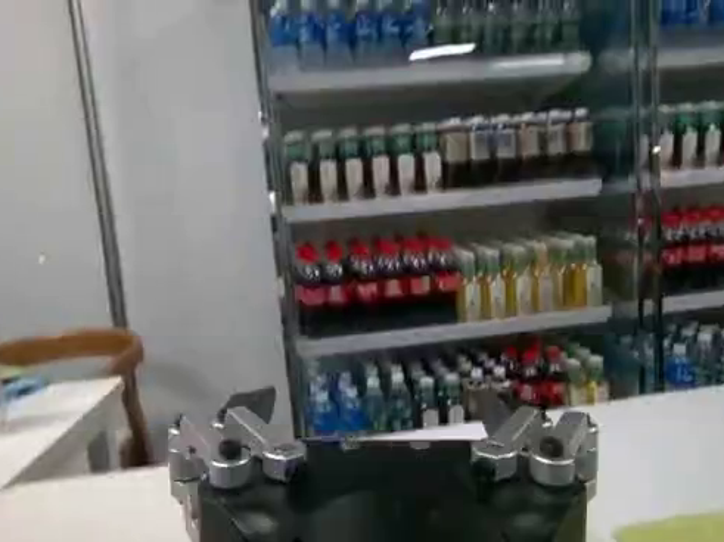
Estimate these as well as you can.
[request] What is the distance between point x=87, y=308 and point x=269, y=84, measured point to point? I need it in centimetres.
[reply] Just about 118.5 centimetres.
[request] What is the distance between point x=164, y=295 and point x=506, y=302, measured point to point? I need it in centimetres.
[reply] Just about 122.1 centimetres.
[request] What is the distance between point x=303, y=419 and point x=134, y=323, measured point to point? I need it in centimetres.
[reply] Just about 88.2 centimetres.
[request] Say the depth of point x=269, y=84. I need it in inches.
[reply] It's 44.1 inches away.
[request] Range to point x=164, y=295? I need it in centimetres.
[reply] That's 179.9 centimetres.
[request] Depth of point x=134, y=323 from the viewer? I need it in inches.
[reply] Depth: 70.9 inches.
